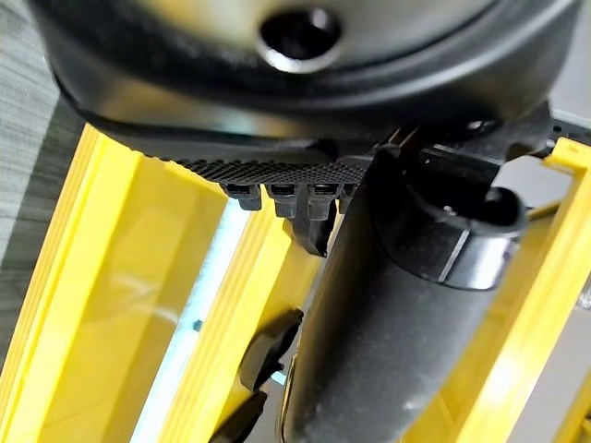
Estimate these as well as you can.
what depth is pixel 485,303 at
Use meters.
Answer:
0.065 m.
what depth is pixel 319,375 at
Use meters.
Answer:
0.080 m.
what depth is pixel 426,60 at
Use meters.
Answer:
0.048 m.
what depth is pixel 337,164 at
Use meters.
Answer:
0.074 m.
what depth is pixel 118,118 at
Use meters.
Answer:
0.060 m.
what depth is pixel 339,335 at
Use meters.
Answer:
0.074 m.
